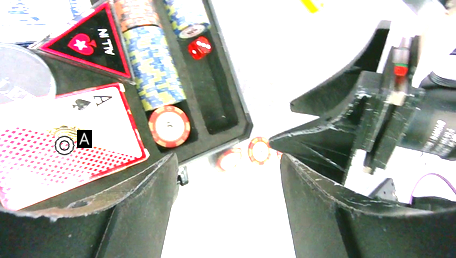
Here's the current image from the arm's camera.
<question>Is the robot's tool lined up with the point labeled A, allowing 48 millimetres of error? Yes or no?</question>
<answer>No.</answer>
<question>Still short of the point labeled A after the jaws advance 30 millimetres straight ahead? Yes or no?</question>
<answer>No.</answer>
